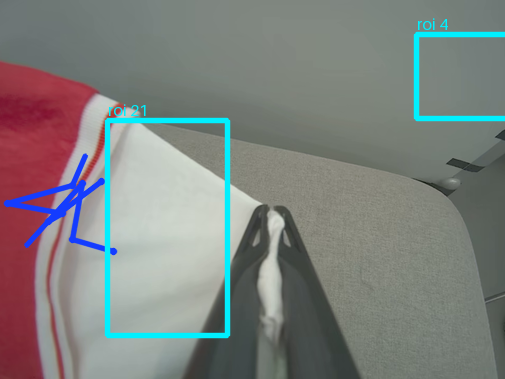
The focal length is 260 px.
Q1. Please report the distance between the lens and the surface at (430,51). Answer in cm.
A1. 33 centimetres.

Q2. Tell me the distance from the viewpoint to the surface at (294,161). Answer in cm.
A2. 37 centimetres.

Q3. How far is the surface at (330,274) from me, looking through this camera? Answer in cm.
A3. 28 centimetres.

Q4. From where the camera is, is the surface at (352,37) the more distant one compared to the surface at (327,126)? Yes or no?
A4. No.

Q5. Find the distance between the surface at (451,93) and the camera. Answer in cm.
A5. 37 centimetres.

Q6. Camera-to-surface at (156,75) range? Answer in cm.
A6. 51 centimetres.

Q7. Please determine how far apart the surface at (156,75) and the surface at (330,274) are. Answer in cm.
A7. 48 centimetres.

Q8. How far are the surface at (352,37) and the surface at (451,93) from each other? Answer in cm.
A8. 18 centimetres.

